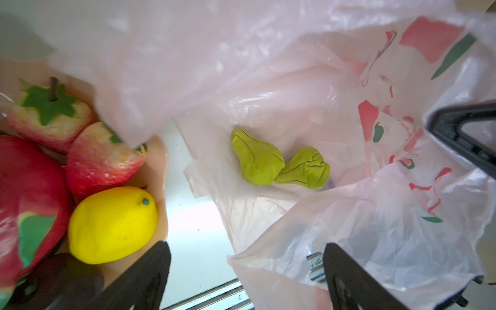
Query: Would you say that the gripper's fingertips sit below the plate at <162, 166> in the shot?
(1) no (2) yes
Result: 2
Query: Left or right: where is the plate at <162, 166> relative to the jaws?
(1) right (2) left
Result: 2
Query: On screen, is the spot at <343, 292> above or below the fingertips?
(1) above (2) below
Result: 2
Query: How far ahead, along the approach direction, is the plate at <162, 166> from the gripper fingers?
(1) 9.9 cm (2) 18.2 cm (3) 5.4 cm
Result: 1
